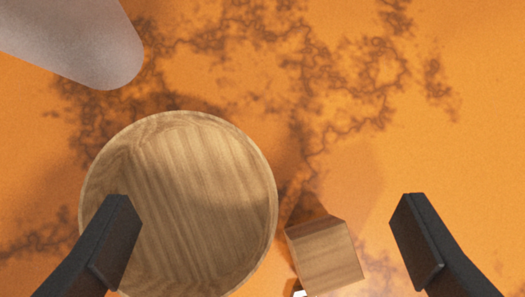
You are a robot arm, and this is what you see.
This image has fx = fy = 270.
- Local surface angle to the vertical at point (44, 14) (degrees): 5°
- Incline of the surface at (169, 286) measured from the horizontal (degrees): 86°
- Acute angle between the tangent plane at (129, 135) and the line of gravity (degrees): 1°
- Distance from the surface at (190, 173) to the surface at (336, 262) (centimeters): 9.6 centimetres
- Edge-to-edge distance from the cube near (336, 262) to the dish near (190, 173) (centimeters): 0.9 centimetres
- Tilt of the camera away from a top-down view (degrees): 7°
